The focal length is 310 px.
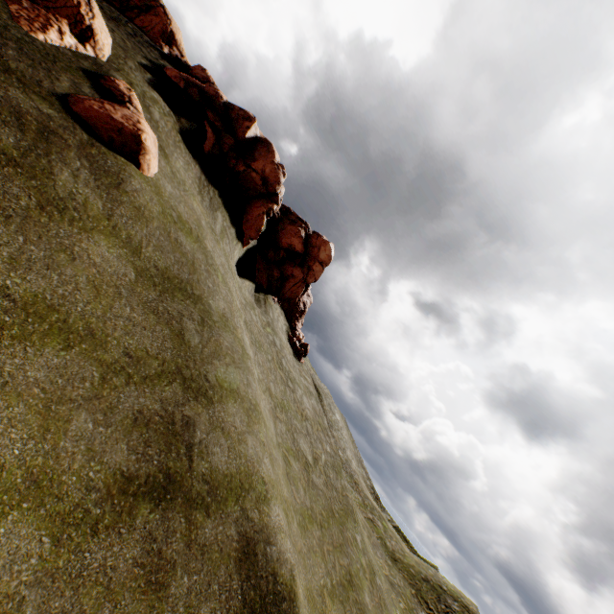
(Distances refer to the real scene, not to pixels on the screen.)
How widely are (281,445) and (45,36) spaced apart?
2025cm

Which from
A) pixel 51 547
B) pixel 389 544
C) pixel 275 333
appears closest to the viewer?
pixel 51 547

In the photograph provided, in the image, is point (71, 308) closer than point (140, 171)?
Yes

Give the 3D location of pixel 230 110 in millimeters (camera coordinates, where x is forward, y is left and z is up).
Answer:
(21047, 5229, 13450)

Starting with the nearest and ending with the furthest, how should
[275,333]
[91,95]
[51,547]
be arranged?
[51,547]
[91,95]
[275,333]

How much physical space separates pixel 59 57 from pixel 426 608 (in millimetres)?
46316

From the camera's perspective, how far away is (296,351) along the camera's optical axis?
96.8 feet

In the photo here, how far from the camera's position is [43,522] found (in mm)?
5598

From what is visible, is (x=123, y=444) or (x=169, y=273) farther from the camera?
(x=169, y=273)

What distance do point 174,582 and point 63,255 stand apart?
27.2 ft

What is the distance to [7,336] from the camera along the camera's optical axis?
244 inches

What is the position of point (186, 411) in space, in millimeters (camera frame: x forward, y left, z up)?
(9586, 3759, -3250)

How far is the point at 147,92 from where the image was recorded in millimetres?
15188

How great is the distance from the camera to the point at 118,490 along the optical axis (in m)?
7.00

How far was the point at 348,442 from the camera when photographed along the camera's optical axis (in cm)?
5912

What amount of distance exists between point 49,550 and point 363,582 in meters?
19.7

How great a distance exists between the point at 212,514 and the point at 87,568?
335cm

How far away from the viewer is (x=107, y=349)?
26.8ft

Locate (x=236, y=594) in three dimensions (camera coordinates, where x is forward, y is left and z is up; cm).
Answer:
(819, 188, -766)

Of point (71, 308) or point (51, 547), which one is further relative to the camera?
point (71, 308)

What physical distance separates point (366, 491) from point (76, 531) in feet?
149

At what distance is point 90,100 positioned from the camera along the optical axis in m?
10.7

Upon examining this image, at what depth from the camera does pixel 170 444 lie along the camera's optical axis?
28.1 feet
